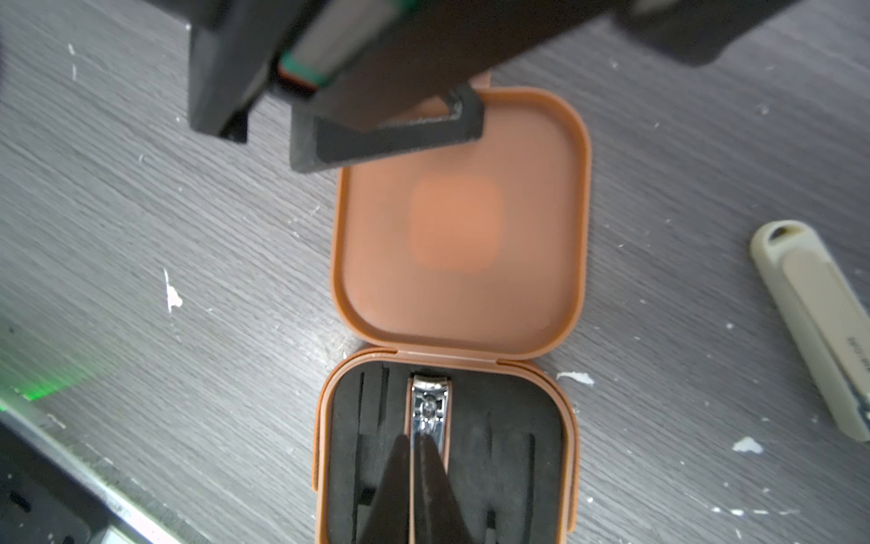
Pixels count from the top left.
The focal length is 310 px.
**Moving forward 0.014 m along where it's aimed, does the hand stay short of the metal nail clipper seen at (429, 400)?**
Yes

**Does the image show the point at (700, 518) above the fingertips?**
No

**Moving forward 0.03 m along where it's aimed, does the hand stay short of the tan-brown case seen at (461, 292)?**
Yes

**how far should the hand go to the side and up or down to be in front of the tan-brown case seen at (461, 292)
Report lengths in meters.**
0.015 right, then 0.023 up

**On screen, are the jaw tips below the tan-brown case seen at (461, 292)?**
Yes

